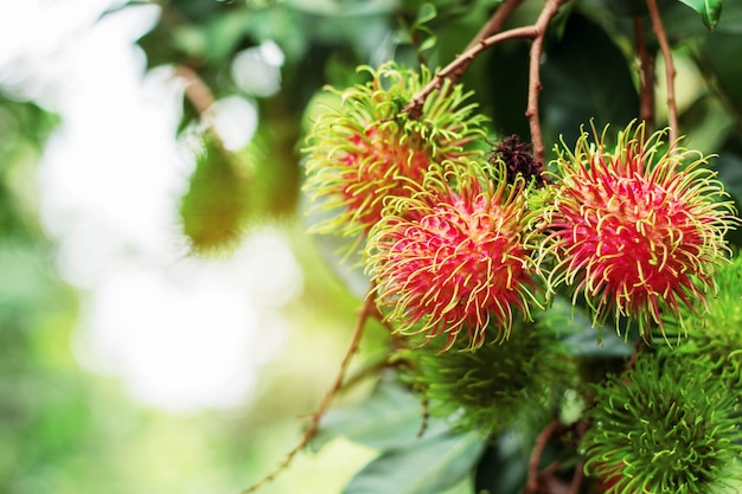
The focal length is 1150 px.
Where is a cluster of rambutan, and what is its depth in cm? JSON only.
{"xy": [504, 216], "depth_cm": 35.6}
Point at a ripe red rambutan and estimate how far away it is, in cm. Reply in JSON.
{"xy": [635, 226], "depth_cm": 34.5}
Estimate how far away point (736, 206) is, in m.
0.434
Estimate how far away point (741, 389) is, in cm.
37.9
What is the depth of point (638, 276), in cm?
34.6
